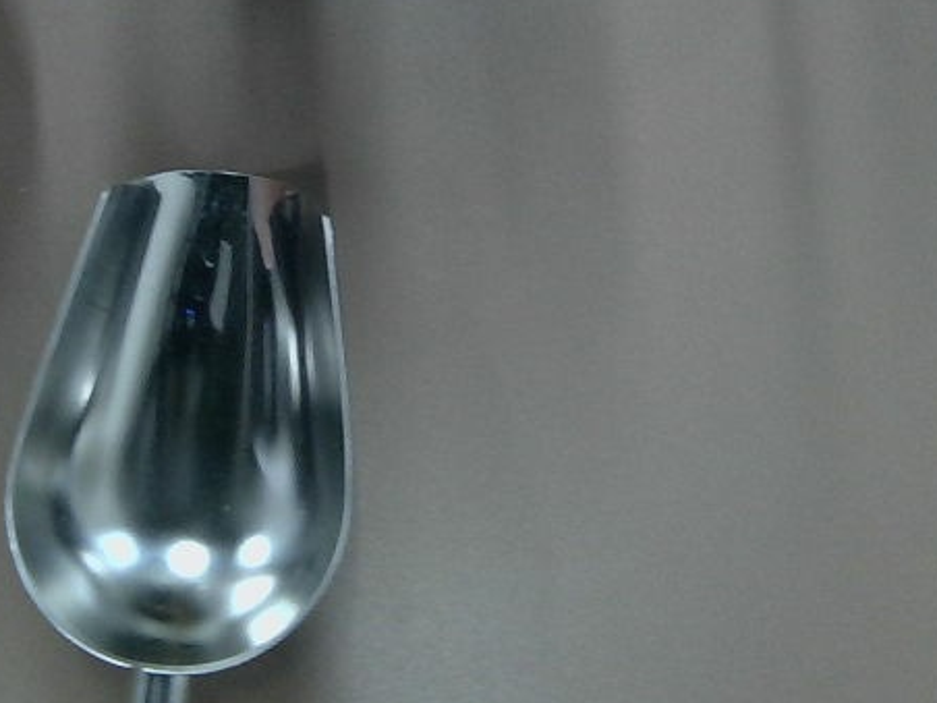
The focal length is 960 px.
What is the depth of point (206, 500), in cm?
27.6
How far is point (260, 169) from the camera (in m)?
0.306
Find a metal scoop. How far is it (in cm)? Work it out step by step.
Pixel: (177, 511)
Edge pixels: (9, 487), (347, 487)
Apparent size = 347 - 9 = 338 px
True size ≈ 9.8 cm
Distance = focal length * true size / apparent size = 960 * 9.8 / 338 = 27.8 cm
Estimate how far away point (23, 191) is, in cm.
30.9
